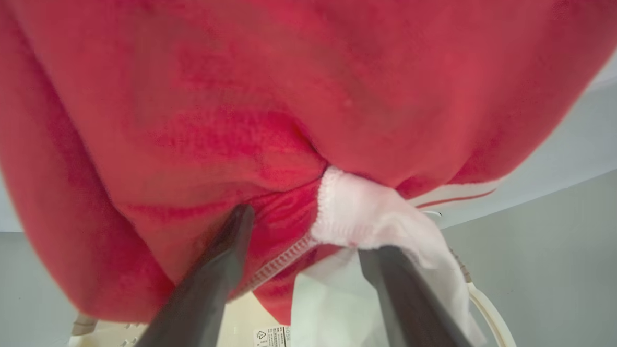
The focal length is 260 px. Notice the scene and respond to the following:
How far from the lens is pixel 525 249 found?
1.367 ft

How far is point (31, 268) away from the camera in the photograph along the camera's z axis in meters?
0.261

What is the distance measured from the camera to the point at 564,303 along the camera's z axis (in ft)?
1.334

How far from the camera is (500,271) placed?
402mm

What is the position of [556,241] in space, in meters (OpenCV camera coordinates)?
(0.425, 0.118, 0.428)

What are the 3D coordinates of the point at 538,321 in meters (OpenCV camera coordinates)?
(0.360, 0.232, 0.389)

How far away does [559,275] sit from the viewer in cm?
41.7

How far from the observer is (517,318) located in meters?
0.385

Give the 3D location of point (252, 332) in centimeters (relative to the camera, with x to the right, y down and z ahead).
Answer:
(-6.3, 18.2, 28.7)

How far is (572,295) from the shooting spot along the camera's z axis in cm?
41.4

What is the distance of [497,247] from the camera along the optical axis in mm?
412

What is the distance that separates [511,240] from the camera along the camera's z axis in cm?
41.7
